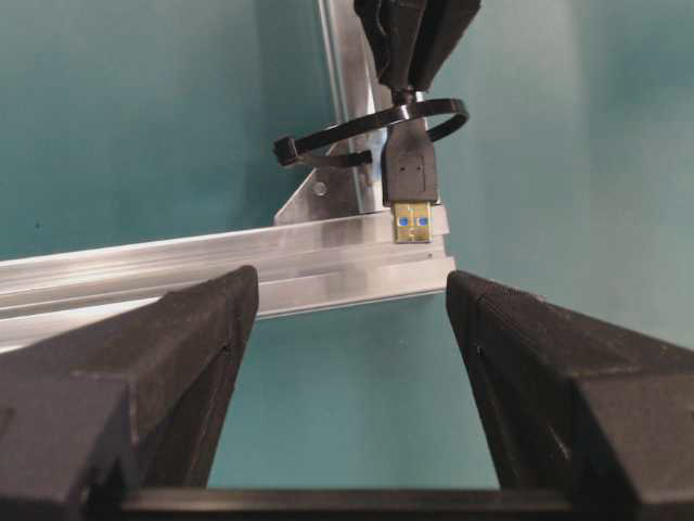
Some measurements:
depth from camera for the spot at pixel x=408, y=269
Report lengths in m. about 0.242 metres
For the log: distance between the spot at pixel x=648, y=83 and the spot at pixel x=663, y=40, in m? about 0.022 metres
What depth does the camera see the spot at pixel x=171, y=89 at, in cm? about 26.8 centimetres
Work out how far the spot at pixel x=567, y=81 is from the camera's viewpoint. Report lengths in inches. about 11.4 inches
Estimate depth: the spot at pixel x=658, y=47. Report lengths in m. about 0.299 metres
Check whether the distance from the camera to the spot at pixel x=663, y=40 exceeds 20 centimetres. yep
